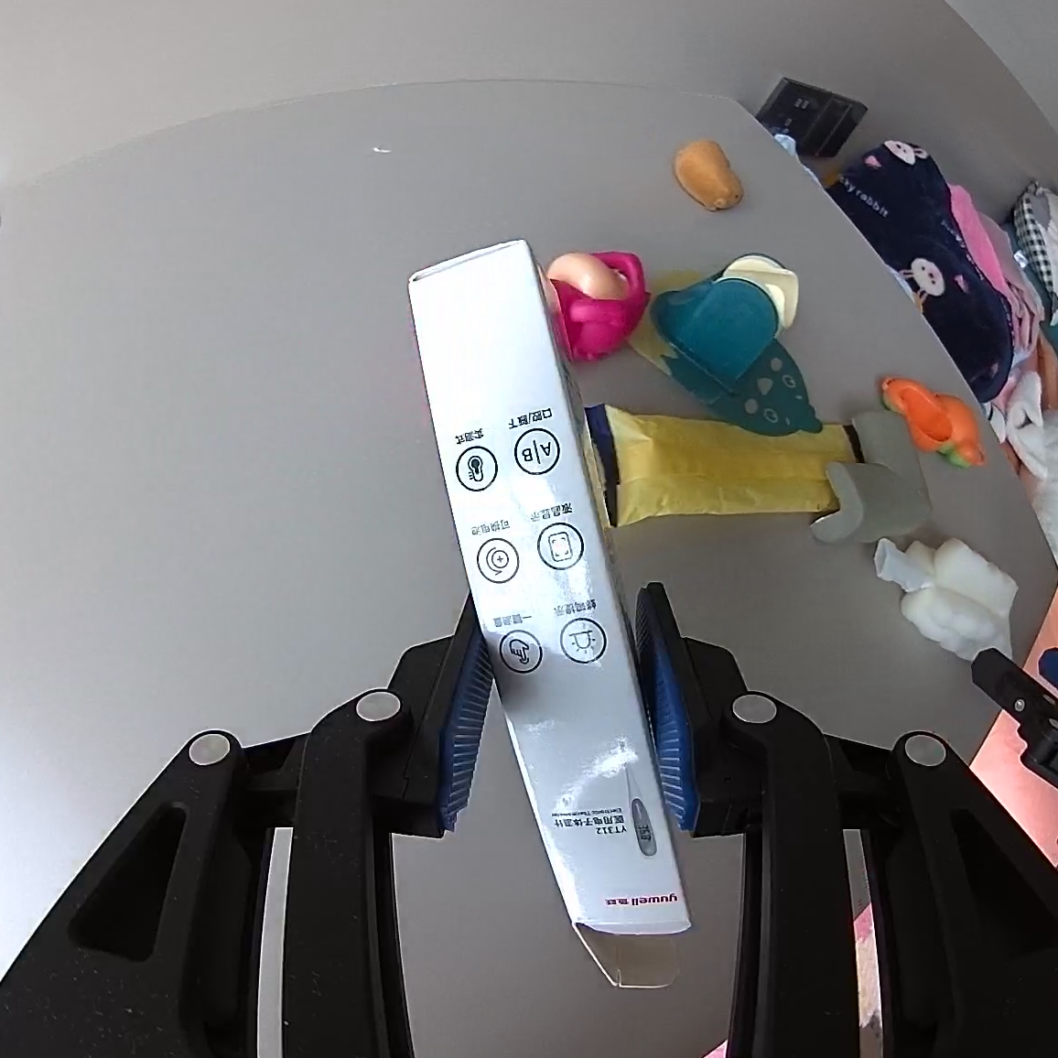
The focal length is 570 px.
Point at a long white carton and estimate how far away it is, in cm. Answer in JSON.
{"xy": [524, 497], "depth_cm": 9.7}
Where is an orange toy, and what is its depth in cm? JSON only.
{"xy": [942, 423], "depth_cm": 27.4}
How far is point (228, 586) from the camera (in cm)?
14.7
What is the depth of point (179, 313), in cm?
17.3
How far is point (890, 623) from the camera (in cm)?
22.9
